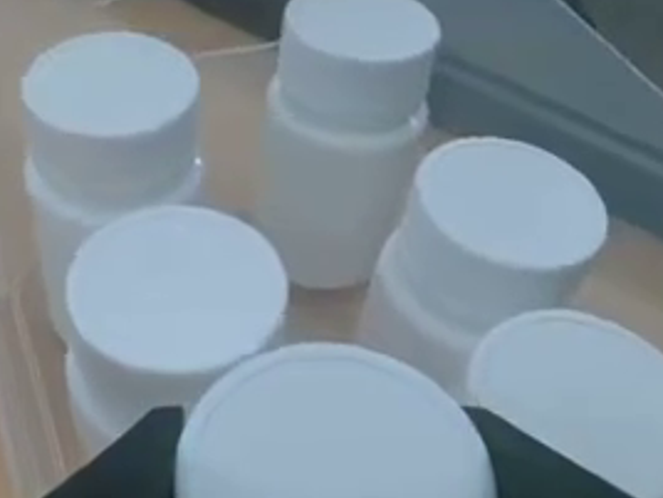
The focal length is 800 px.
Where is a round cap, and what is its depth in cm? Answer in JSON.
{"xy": [110, 87], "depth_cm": 15.7}
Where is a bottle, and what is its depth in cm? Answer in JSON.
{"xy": [357, 43], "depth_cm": 17.3}
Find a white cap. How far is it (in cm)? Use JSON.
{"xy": [572, 377], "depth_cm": 12.3}
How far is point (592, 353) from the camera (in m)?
0.127
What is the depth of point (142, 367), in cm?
12.2
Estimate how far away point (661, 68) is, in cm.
193.5
